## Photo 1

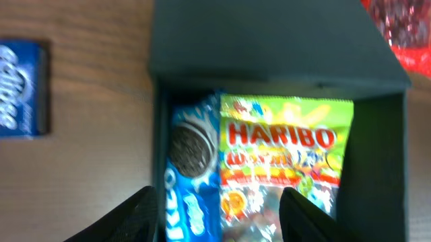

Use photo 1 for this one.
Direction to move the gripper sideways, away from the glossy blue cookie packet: right.
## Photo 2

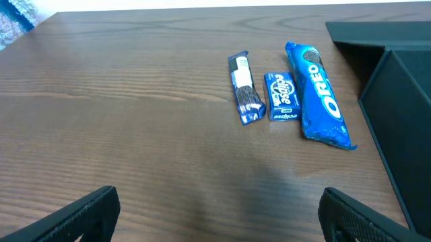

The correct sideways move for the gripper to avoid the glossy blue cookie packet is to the left.
